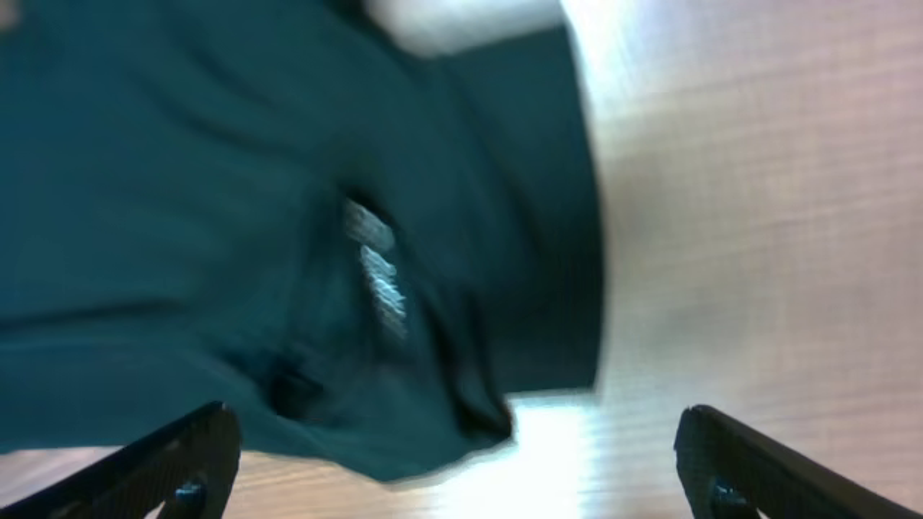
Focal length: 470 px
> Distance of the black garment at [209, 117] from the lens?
About 254 millimetres
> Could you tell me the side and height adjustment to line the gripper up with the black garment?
Left: 136 millimetres; up: 35 millimetres
